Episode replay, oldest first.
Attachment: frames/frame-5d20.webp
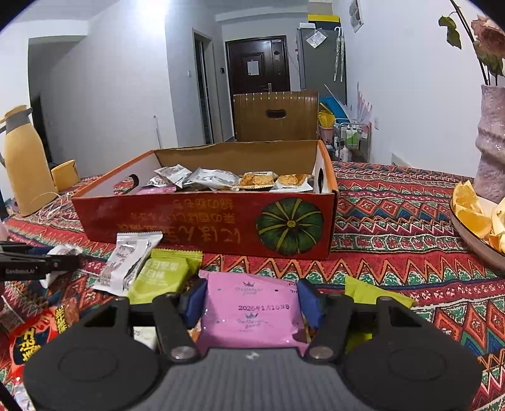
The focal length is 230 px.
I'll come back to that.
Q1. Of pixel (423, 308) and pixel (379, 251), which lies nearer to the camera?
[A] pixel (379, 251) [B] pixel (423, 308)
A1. B

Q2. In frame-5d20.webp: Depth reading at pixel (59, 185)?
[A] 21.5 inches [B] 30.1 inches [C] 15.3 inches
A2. A

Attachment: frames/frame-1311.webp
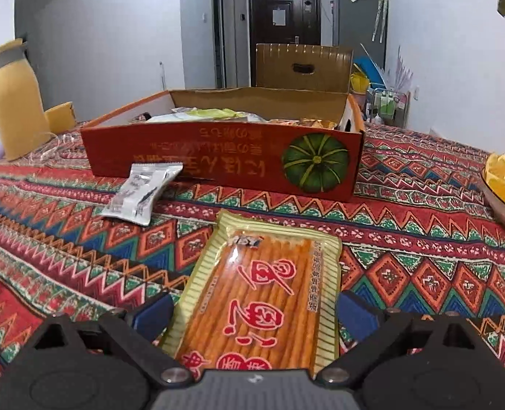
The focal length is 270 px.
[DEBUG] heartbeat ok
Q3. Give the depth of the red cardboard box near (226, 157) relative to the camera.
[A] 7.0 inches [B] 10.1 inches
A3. B

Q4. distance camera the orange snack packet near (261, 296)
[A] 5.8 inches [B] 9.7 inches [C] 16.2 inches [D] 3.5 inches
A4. A

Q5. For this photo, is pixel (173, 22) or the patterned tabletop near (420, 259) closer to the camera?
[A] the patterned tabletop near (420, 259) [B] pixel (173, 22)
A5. A

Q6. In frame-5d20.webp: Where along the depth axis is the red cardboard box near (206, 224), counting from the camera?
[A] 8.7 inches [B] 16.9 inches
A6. A

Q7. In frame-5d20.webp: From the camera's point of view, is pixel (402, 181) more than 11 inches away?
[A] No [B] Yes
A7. B

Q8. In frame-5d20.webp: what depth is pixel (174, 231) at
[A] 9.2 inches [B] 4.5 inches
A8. A

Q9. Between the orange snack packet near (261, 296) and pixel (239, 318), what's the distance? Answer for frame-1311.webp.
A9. 0.8 inches

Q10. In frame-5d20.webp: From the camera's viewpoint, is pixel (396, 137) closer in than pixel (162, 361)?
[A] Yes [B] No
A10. B

